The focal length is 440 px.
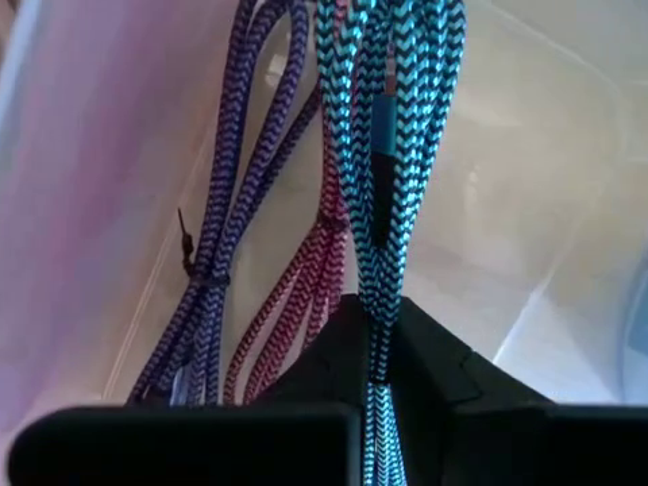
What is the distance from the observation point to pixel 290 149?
0.12 m

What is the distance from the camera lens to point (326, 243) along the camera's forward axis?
0.395 ft

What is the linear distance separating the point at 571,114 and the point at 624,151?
2.1 centimetres

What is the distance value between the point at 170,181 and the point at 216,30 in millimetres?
43

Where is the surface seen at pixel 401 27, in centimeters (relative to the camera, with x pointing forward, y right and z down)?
(7.8, 1.4, -3.9)

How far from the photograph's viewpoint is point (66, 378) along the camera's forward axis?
138 millimetres

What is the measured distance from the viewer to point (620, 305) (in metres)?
0.14

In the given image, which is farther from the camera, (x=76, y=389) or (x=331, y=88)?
(x=76, y=389)

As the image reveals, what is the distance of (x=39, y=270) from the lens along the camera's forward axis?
0.424 feet

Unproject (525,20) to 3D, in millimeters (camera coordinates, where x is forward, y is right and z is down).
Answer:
(116, 55, -60)

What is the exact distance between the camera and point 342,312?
0.304 feet

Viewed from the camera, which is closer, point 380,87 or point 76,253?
point 380,87

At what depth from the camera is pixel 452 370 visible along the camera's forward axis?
2.66 inches

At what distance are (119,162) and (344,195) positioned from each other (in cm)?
7.2

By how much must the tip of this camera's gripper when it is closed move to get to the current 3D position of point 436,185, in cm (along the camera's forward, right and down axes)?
(1.8, 1.9, -3.5)

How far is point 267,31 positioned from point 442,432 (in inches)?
3.90

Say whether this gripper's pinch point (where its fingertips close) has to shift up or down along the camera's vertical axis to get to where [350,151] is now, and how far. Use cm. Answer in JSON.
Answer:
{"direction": "up", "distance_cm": 3.6}

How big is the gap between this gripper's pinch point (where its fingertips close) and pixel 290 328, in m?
0.03

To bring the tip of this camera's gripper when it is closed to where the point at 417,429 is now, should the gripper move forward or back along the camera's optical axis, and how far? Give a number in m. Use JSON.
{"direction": "back", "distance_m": 0.035}

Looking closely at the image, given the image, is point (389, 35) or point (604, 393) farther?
point (604, 393)

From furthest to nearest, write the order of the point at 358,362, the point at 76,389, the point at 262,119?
the point at 76,389, the point at 262,119, the point at 358,362

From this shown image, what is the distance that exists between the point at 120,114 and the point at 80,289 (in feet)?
0.17

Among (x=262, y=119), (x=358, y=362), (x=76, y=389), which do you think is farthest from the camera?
(x=76, y=389)

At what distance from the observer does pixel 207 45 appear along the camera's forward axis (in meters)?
0.12

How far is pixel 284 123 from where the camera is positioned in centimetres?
11.9

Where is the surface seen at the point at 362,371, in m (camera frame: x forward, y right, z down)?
(0.068, 0.006, 0.020)

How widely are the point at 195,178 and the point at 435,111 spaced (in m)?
0.07
